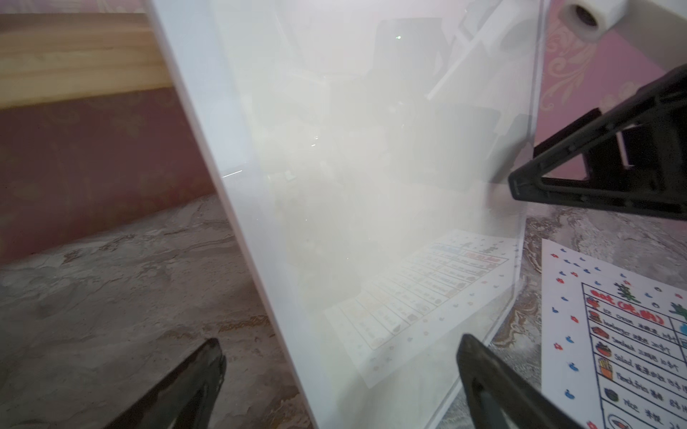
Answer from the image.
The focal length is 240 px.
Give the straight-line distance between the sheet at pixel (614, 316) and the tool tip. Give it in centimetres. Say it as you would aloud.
Thirty-three centimetres.
